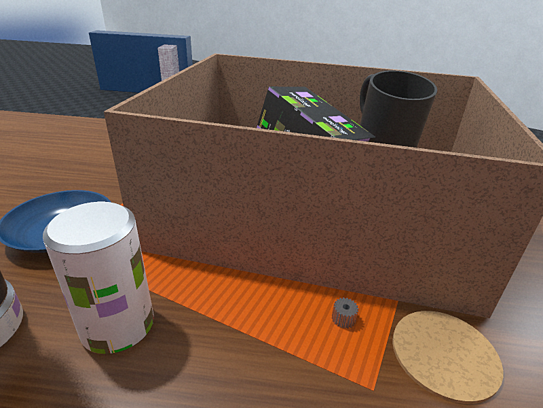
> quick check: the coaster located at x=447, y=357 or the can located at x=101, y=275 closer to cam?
can
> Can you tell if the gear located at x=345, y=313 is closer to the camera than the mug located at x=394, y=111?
yes
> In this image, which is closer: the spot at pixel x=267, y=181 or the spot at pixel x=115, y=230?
spot at pixel x=115, y=230
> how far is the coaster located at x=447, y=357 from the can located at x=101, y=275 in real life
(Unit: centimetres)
30
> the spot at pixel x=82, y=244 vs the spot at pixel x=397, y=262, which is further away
spot at pixel x=397, y=262
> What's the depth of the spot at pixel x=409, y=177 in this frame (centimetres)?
32
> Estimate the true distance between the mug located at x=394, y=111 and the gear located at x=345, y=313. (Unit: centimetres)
24
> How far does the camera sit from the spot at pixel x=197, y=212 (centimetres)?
40
